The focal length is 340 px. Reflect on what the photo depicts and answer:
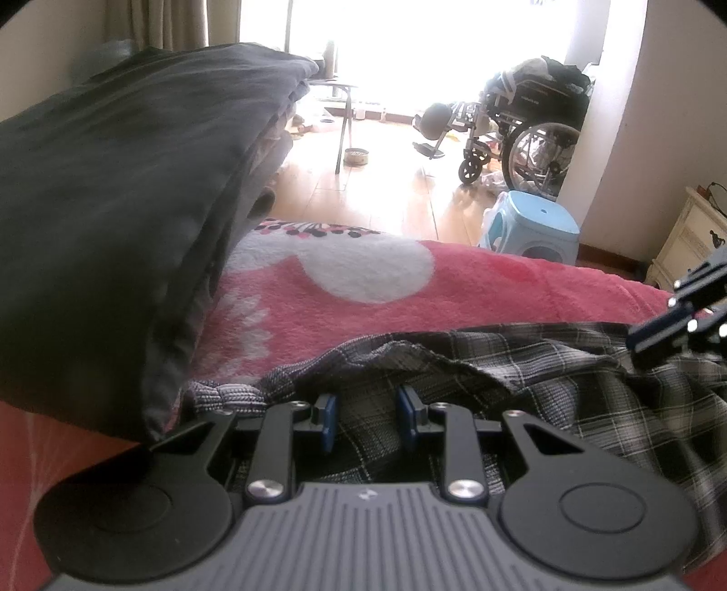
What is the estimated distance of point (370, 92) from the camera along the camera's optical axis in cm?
232.6

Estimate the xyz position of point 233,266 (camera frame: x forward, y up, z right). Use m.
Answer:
(0.228, 0.029, -0.095)

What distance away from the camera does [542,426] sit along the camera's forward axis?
7.8 cm

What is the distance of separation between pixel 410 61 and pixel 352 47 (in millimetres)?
472

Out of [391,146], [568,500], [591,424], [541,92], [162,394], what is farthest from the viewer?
[391,146]

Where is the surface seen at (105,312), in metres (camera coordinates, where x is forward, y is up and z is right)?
(0.051, -0.001, -0.050)

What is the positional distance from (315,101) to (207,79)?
2.530 meters

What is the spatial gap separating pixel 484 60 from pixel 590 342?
260.8 cm

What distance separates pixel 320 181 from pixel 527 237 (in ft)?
3.212

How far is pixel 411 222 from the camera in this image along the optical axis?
1308 millimetres

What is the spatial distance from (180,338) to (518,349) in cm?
16.9

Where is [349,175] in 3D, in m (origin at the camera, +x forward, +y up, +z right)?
(1.571, 0.645, -0.084)

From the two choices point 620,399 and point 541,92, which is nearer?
point 620,399

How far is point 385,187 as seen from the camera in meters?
1.509

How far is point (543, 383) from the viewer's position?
0.156 m

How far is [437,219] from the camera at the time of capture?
4.442ft

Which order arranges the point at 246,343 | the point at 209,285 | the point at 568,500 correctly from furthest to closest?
the point at 246,343 > the point at 209,285 > the point at 568,500

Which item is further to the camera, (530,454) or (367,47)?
(367,47)

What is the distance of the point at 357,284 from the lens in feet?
0.753

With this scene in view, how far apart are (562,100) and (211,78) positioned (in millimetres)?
1656

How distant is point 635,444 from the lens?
0.131 meters

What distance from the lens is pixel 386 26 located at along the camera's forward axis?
192.5cm

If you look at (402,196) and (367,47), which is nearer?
(402,196)
